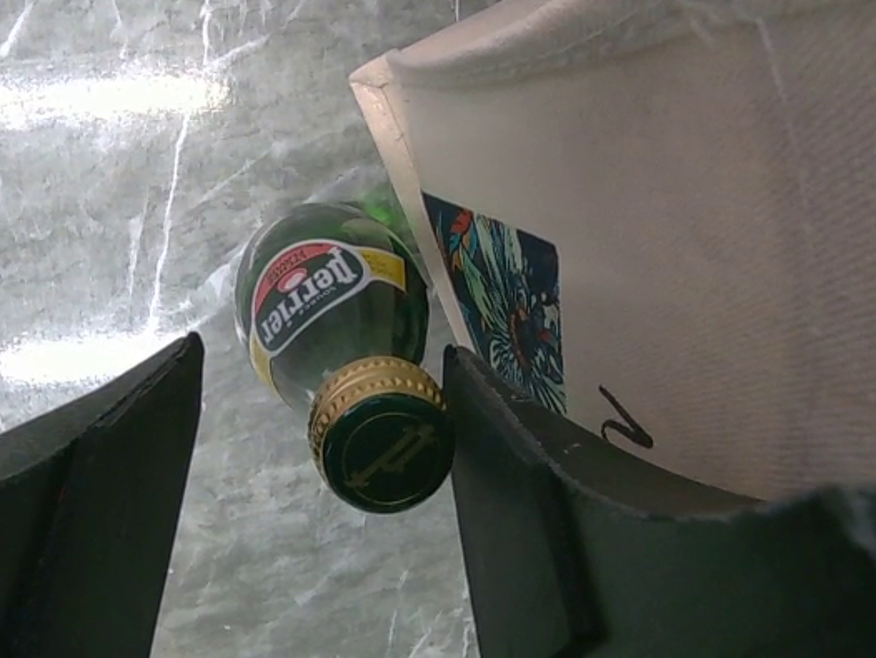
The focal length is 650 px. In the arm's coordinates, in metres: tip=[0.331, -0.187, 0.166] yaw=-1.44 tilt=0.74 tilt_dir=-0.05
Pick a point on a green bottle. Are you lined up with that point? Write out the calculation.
Green bottle: at (328, 287)
Where the gripper would land if it went straight down: (321, 356)
Offset right in the image ≈ 0.005 m
Offset up in the image ≈ 0.012 m
Image right, in the arm's axes = (cos(yaw), sin(yaw)) = (cos(-1.44), sin(-1.44)) = (0.130, -0.991)
Image up, in the arm's axes = (-sin(yaw), cos(yaw)) = (0.991, 0.130)
Move = offset right · image right + offset up · image up = 0.005 · (0.130, -0.991) + 0.012 · (0.991, 0.130) = (0.013, -0.003) m
Target = tip + move = (0.331, -0.187) + (0.013, -0.003) = (0.344, -0.190) m
Distance to move = √(0.013² + (-0.003)²) = 0.013 m
Lined up (within 0.02 m)? 0.013 < 0.02, so yes
